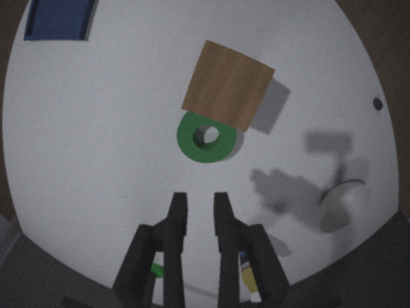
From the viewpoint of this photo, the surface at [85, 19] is one hundred thirty-four millimetres away.
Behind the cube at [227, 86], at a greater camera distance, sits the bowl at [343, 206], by one hundred forty-nine millimetres.
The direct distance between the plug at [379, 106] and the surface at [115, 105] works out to three hundred ninety-three millimetres.
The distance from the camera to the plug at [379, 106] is one hundred seventy-two millimetres.
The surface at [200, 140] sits two hundred twenty-six millimetres from the camera.
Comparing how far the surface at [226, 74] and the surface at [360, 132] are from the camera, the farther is the surface at [360, 132].
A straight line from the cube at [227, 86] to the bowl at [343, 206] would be three hundred fifty-eight millimetres long.
